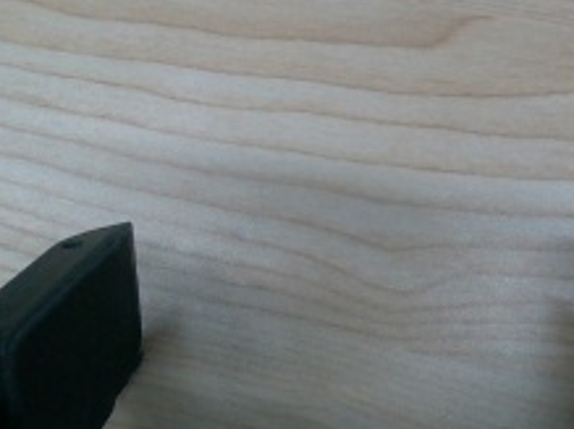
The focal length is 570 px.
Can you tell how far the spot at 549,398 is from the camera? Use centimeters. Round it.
Maybe 10 centimeters.
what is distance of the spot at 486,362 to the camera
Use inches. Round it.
Roughly 4 inches.
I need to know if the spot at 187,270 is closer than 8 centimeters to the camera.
no
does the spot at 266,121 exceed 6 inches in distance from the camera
no
